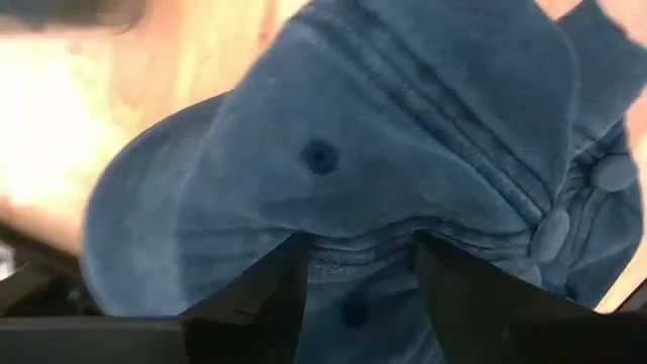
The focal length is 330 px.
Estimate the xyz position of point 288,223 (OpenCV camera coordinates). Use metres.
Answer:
(-0.012, 0.013, 0.108)

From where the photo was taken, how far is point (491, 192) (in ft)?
0.32

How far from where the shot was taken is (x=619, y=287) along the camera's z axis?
0.571ft

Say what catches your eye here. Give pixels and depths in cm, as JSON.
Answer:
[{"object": "blue hat", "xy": [405, 152], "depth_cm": 9.9}]

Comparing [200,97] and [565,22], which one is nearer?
[565,22]

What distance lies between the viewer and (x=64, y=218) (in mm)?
279

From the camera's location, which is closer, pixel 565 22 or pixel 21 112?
pixel 565 22

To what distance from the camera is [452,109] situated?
0.10 meters

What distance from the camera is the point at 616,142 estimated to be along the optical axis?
4.73 inches

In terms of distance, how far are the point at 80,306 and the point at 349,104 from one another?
0.943 feet

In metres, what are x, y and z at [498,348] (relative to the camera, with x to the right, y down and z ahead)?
(0.033, 0.031, 0.061)

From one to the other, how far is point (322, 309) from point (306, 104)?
68mm

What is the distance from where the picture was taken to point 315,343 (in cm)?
11.2

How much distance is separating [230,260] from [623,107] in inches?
5.56

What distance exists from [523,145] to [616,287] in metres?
0.14

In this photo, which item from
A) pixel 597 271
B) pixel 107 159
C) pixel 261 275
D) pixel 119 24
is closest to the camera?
pixel 261 275

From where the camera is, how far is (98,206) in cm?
14.4

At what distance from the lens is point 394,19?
92 mm
